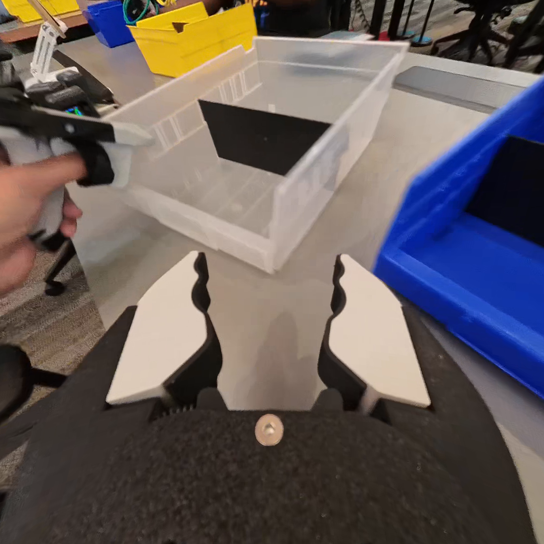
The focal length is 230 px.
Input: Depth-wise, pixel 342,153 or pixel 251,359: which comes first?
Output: pixel 251,359
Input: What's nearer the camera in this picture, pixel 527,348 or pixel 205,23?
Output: pixel 527,348
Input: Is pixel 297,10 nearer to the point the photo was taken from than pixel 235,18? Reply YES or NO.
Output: NO.
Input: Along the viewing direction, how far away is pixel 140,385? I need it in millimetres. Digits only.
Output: 61
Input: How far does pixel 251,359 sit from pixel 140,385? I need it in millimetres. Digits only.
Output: 129
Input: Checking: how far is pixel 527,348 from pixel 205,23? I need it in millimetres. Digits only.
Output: 860
